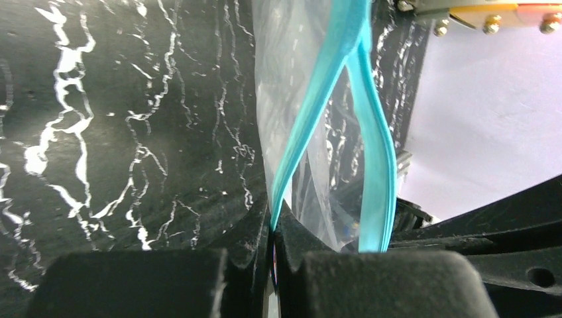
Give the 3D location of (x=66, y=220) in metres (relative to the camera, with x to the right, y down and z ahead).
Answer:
(-0.160, 0.045, 0.216)

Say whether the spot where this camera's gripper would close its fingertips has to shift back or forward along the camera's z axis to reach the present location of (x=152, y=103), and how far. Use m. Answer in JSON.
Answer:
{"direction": "forward", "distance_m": 0.089}

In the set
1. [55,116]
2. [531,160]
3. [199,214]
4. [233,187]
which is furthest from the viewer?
[531,160]

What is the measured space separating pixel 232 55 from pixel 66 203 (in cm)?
19.0

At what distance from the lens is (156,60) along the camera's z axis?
0.752 feet

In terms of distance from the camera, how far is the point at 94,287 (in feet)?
0.103

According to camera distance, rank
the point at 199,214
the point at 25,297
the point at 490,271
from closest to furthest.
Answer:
the point at 490,271
the point at 25,297
the point at 199,214

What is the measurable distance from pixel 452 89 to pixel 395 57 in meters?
0.232

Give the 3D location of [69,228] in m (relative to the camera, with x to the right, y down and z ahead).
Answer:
(-0.160, 0.052, 0.219)

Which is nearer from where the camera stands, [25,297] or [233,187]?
[25,297]

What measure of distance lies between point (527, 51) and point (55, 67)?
2.569ft

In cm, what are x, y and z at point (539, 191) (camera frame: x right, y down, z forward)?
(12.9, 1.5, 13.8)

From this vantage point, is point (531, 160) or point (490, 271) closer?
point (490, 271)

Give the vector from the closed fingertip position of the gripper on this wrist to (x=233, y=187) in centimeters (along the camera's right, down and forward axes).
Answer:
(-4.8, 1.1, 18.9)

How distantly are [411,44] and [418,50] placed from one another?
5.0 centimetres

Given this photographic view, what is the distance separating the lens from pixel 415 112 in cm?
73.3

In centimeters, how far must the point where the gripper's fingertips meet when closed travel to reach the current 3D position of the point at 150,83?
15.4

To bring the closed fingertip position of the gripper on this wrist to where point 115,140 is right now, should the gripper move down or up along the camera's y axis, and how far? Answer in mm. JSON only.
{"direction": "up", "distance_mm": 35}

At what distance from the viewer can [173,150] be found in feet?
0.871

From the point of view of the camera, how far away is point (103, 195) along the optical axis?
0.758 ft

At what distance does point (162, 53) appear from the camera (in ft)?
0.758

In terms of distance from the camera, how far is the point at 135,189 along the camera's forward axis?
250 mm

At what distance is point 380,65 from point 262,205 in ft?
1.582

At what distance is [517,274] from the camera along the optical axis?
12.2 centimetres

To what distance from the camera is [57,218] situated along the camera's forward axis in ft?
0.693

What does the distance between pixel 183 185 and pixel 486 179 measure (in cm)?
73.2

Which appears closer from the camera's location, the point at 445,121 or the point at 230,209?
the point at 230,209
